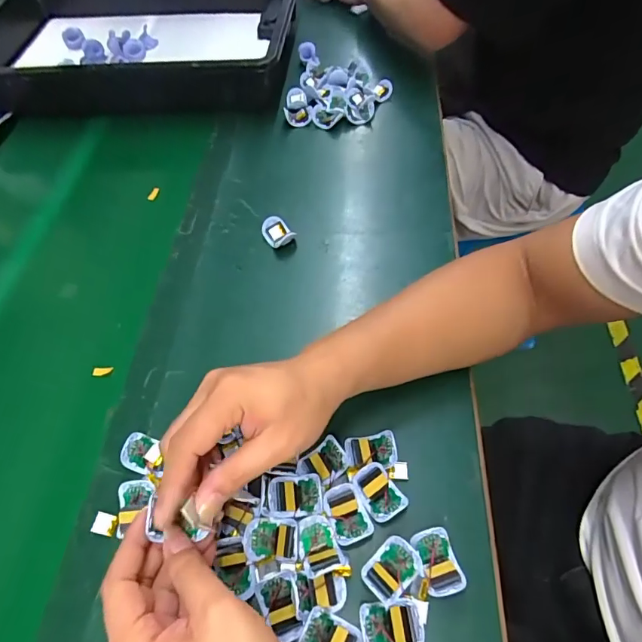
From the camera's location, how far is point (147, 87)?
641 mm

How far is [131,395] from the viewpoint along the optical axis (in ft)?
1.33

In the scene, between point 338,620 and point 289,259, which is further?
point 289,259

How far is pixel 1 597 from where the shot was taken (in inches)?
20.08

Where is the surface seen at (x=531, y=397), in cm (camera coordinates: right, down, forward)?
(67.8, 24.8, 144.0)

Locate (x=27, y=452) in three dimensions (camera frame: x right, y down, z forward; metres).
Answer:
(-0.461, 0.206, 0.662)

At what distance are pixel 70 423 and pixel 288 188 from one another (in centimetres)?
54.9

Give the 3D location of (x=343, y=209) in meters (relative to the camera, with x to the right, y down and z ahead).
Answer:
(0.027, -0.140, 0.553)

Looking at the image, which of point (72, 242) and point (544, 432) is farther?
point (72, 242)

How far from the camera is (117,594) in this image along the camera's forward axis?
23.4 centimetres

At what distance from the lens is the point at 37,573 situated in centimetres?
55.2

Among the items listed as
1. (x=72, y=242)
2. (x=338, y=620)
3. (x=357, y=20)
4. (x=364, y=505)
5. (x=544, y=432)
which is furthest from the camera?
(x=357, y=20)

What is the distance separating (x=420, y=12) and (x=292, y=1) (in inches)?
8.08

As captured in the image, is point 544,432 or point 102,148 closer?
point 544,432

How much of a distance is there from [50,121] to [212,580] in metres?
0.80

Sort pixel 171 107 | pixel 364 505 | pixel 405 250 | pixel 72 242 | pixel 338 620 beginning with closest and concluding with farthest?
pixel 338 620 → pixel 364 505 → pixel 405 250 → pixel 171 107 → pixel 72 242

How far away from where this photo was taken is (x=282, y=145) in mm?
630

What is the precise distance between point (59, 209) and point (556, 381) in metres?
1.43

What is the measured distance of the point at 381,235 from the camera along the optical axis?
517 millimetres

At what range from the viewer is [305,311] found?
48.7cm

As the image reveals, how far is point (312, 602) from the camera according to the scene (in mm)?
310

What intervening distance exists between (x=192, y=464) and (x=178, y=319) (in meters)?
0.25

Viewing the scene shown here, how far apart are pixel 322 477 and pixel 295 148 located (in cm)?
46.5
